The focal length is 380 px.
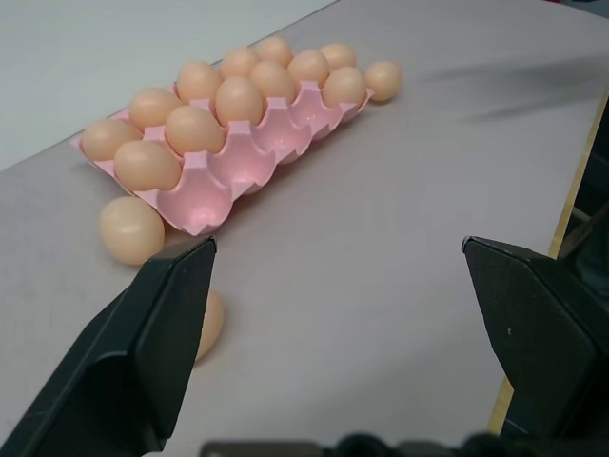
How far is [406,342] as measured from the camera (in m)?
0.222

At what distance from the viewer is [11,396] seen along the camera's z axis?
7.56 inches

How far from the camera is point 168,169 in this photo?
0.257 m

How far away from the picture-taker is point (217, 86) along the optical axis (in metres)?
0.312

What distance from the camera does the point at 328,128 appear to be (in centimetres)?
30.8

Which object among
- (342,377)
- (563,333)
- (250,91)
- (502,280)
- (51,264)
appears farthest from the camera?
(250,91)

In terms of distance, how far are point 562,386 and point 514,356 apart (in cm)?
1.6

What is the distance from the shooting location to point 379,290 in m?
0.243

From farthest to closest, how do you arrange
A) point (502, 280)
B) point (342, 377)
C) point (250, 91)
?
point (250, 91) → point (342, 377) → point (502, 280)

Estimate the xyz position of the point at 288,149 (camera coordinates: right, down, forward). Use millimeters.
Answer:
(-12, -59, 276)

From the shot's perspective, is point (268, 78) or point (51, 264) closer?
point (51, 264)

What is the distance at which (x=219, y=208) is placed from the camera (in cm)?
26.2

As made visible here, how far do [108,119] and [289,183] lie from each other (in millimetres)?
142

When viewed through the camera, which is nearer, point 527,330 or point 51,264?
point 527,330

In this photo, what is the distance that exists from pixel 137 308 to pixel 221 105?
10.20 inches

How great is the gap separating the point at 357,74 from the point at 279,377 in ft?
0.872

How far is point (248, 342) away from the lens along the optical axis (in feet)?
0.712

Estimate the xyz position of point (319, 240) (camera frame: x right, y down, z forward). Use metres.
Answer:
(0.010, 0.007, 0.268)

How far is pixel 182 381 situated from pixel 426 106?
37.8 centimetres

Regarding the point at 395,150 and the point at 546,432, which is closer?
the point at 546,432

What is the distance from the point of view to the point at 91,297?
0.231 m

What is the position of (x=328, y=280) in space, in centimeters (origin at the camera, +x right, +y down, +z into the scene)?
(1.6, 3.3, 24.7)

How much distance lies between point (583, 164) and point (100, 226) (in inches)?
16.18
